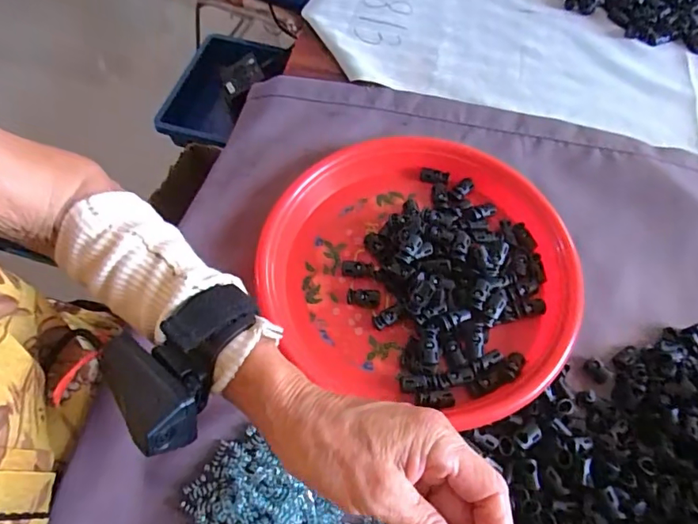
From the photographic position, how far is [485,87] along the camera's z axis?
52.7cm

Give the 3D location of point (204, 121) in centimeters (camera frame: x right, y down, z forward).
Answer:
(-26.6, -25.9, 90.6)

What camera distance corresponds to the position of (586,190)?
1.492ft

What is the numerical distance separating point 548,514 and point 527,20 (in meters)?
0.53

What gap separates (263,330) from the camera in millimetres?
269

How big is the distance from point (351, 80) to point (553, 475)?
408 millimetres

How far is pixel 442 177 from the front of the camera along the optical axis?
464mm

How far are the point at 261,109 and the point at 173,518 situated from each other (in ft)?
1.24

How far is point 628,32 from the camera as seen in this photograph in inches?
22.11

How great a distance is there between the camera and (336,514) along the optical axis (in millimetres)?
333

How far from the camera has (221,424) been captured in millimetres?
361

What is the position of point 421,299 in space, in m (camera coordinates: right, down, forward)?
(0.056, 0.029, 0.380)

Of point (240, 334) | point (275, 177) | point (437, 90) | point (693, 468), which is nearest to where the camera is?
point (240, 334)

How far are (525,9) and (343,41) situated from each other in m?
0.23

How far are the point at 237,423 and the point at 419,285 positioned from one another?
0.561 feet

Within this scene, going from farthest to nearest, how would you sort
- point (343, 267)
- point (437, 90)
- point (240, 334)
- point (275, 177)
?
point (437, 90), point (275, 177), point (343, 267), point (240, 334)

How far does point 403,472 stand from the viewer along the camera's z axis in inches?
8.95

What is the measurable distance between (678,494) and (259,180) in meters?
0.40

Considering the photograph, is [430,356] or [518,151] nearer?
[430,356]

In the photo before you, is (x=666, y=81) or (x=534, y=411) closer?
(x=534, y=411)

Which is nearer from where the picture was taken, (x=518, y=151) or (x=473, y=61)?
(x=518, y=151)

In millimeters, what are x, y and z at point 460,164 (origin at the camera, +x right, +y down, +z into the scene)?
(103, -90, 454)

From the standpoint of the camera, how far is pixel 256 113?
1.665ft
